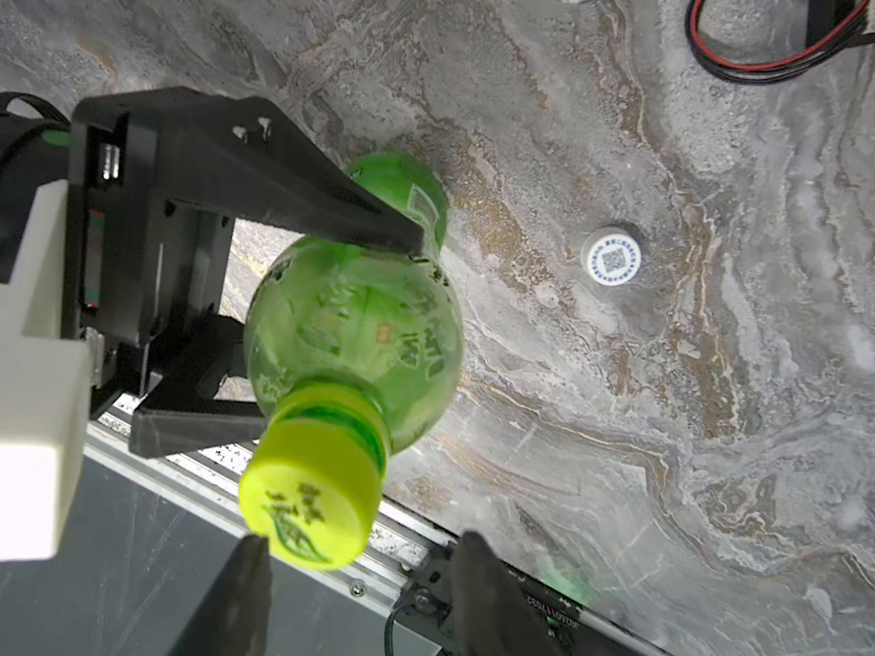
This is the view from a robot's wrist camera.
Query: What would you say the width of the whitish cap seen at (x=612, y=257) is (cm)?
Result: Just about 3.3 centimeters.
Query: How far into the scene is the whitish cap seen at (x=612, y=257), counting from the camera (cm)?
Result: 30.3 centimeters.
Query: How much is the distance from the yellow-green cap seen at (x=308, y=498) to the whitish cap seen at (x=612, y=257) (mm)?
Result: Around 255 millimeters, point to point.
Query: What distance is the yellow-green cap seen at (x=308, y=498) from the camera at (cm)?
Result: I'd say 10.5 centimeters.
